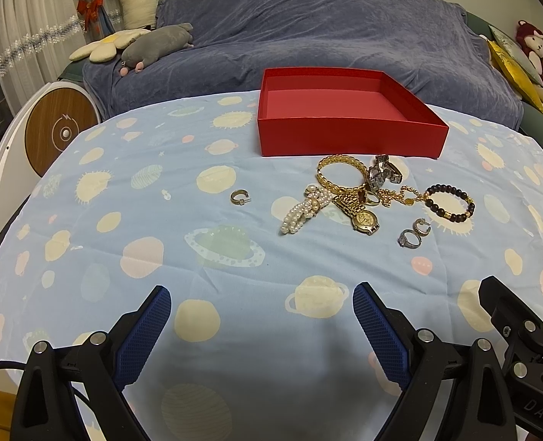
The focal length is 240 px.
[request] Find the distance between the spot at column 318, row 285 and the spot at column 144, row 200. (Unit: centimeters)
[reply] 20.4 centimetres
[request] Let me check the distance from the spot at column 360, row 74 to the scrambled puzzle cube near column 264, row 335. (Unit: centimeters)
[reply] no scrambled puzzle cube in view
[request] camera to the table near column 128, row 234 distance pls
(Unit: centimeters)
[reply] 20.9 centimetres
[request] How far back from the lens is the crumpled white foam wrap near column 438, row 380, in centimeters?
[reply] crumpled white foam wrap not visible
[request] At what distance from the camera does the spot at column 208, row 211 appear, in centimeters?
[reply] 22.2 centimetres
